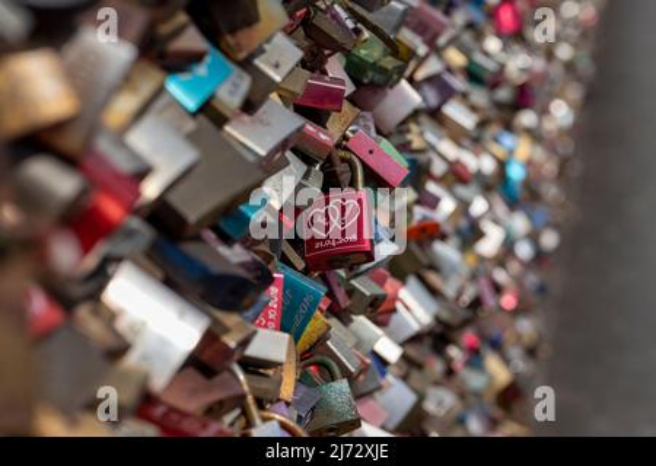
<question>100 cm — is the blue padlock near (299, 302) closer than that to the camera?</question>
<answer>Yep.</answer>
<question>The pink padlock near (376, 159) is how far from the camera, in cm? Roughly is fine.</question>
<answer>The pink padlock near (376, 159) sits about 94 cm away.</answer>
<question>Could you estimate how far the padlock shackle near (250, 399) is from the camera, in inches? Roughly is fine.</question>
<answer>Maybe 31 in.</answer>
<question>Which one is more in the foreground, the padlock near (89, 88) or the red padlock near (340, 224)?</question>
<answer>The padlock is closer to the camera.</answer>
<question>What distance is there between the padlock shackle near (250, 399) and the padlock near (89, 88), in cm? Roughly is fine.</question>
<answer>approx 21 cm</answer>
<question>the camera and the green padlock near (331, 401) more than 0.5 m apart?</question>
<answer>Yep.</answer>
